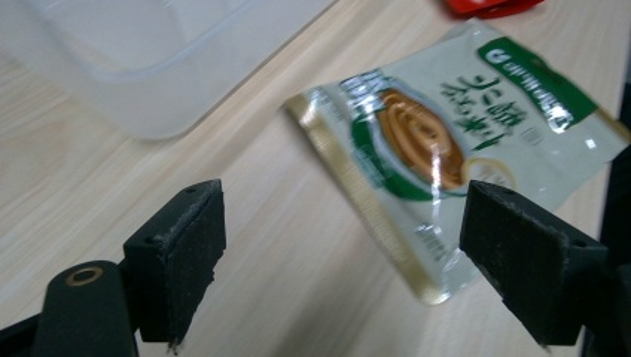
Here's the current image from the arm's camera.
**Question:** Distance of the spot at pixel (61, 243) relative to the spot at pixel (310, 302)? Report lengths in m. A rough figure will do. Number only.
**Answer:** 0.11

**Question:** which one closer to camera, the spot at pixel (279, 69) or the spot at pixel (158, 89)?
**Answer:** spot at pixel (158, 89)

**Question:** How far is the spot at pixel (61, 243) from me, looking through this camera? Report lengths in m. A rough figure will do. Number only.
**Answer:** 0.13

